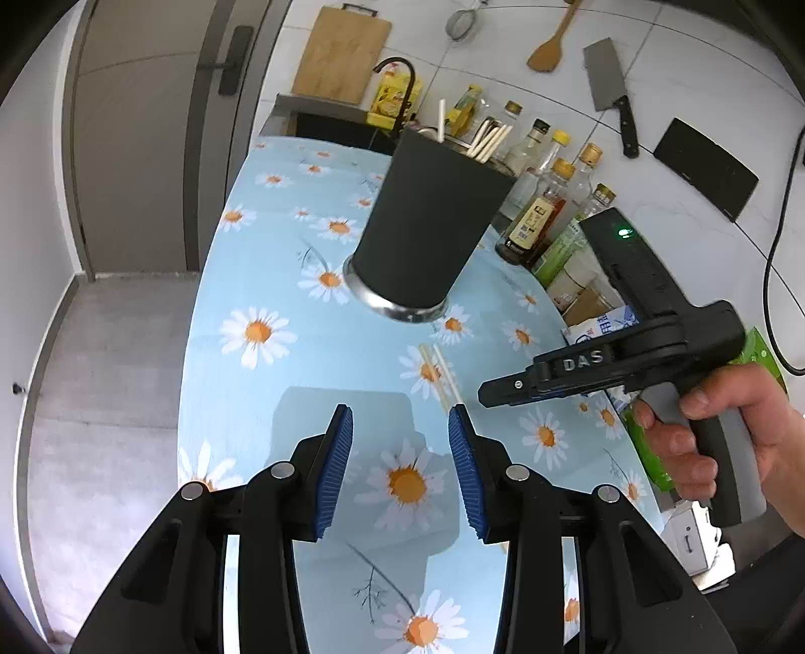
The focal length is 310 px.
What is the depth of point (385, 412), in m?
0.229
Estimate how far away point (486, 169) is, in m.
0.201
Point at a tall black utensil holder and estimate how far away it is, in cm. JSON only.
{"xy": [437, 200], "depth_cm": 22.1}
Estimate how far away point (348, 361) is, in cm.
24.6
